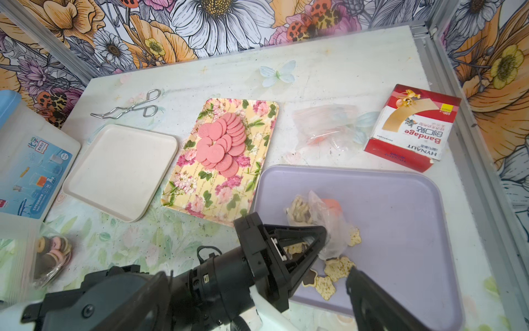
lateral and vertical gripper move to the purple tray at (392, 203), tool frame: Right: 227 mm, then down: 100 mm
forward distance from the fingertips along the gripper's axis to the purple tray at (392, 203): 204 mm
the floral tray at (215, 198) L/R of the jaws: Left
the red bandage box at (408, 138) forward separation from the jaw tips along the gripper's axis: 250 mm
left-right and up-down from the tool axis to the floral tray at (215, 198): Left: 97 mm, then down: 134 mm
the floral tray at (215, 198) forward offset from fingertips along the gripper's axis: 269 mm
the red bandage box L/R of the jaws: Right
